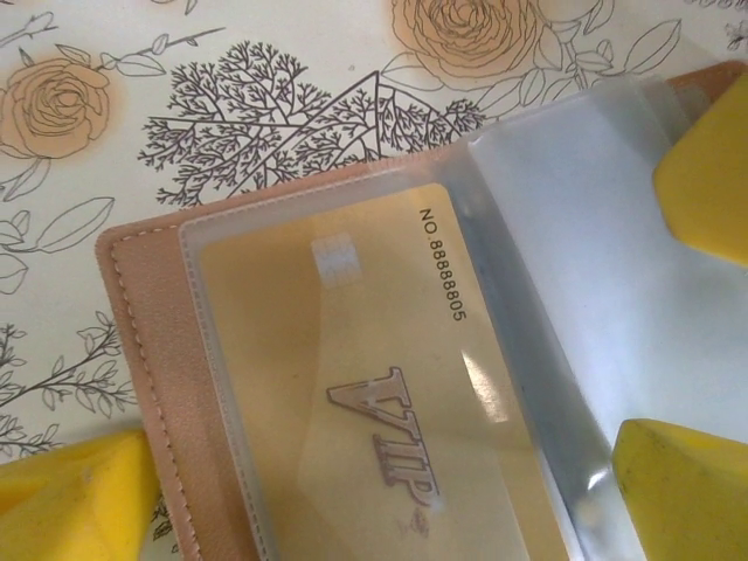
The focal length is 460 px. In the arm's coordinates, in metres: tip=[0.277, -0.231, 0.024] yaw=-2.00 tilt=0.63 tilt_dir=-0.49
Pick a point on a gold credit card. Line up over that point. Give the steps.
Gold credit card: pixel (351, 386)
Spot straight below the gripper: (386, 446)
Error right in the picture ≈ -0.007 m
Error up in the picture ≈ 0.012 m
Picture right, in the arm's axes = (cos(yaw), sin(yaw)) = (cos(-2.00), sin(-2.00)) = (-0.416, -0.909)
Picture up, in the arm's axes = (-sin(yaw), cos(yaw)) = (0.909, -0.416)
Move = error right · picture right + error up · picture up = -0.007 · (-0.416, -0.909) + 0.012 · (0.909, -0.416) = (0.014, 0.001) m
Target = tip + move = (0.277, -0.231) + (0.014, 0.001) = (0.291, -0.230) m
Length of the move = √(0.014² + 0.001²) = 0.014 m
Lined up before the move (within 0.02 m)? 0.014 < 0.02, so yes
